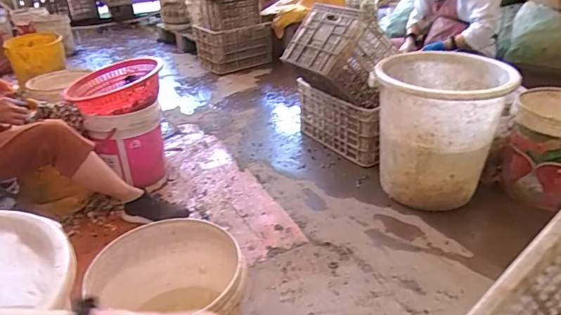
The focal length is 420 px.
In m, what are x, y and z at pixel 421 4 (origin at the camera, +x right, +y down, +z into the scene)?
(0.763, -0.828, 2.252)

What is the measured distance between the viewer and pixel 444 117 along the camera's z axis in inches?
52.47

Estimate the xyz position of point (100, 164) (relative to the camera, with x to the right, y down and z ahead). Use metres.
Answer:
(-0.596, 0.024, 1.376)

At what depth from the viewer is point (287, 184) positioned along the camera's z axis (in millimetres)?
1767

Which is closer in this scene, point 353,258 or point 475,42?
point 353,258

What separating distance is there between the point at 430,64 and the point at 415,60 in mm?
60

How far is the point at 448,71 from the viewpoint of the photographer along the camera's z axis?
162.5 cm

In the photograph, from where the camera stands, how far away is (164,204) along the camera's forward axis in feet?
5.141

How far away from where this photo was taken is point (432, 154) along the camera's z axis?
1419mm

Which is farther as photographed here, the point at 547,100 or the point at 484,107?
the point at 547,100

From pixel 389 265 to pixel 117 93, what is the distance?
1.137m

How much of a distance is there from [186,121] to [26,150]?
120.4 centimetres

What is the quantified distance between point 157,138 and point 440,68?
1.135 m

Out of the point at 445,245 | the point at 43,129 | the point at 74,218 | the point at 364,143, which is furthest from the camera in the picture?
the point at 364,143

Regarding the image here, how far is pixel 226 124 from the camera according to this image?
233.2 cm

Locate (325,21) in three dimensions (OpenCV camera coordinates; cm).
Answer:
(18.8, -56.5, 173.0)

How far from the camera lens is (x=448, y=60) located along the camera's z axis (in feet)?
5.289

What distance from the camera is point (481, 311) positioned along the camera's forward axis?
20.19 inches

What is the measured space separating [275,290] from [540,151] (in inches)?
40.69

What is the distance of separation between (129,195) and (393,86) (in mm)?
1012

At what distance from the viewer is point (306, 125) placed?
7.101 feet

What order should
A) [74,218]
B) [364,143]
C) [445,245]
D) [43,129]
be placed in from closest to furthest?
[43,129]
[445,245]
[74,218]
[364,143]

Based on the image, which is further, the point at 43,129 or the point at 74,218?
the point at 74,218
